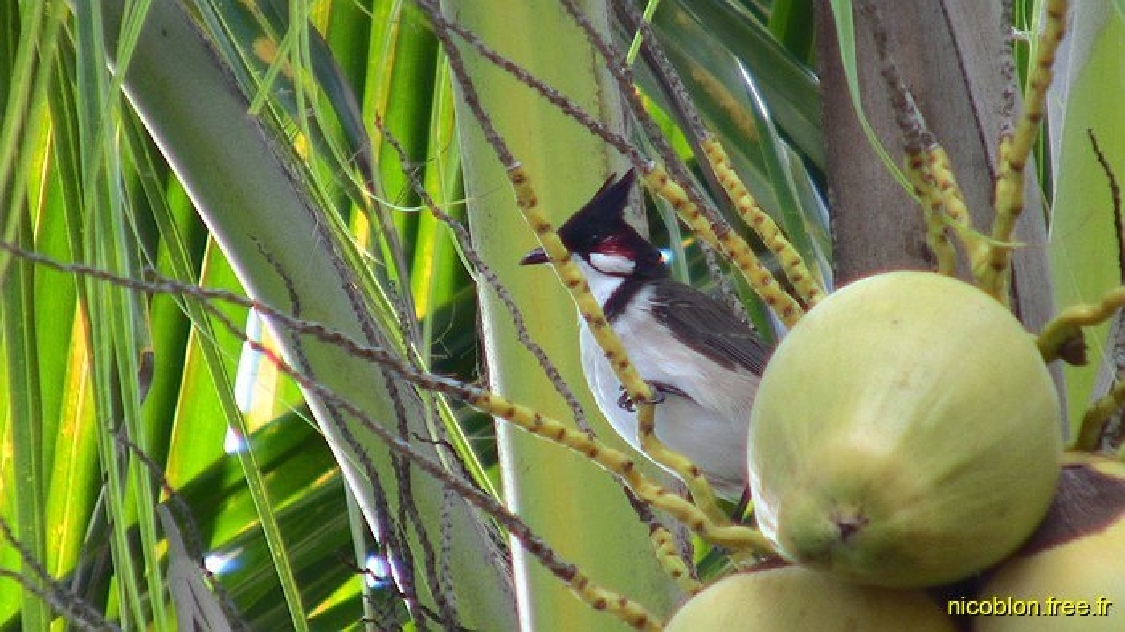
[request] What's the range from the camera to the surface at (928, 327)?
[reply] ~1.30 m
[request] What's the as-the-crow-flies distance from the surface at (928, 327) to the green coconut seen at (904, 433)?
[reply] ~0.06 m
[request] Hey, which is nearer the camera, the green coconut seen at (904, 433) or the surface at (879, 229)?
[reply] the green coconut seen at (904, 433)
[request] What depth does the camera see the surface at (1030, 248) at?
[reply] ~1.52 m
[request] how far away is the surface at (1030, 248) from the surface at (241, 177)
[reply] ~0.58 m
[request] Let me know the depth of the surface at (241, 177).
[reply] ~1.79 m
